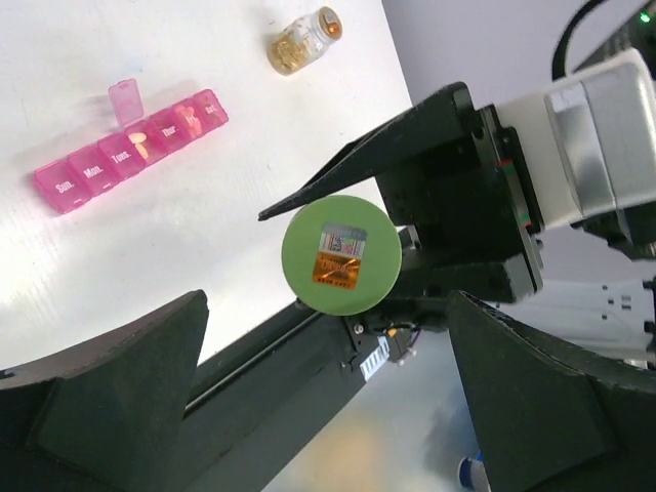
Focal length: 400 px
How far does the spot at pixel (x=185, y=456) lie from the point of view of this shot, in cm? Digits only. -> 39.7
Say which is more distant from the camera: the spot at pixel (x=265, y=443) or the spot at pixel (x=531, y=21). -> spot at pixel (x=531, y=21)
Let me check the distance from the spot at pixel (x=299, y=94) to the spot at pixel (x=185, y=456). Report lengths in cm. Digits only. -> 45.9
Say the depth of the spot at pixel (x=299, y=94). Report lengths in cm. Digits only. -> 55.2
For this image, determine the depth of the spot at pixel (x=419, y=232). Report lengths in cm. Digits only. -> 24.2
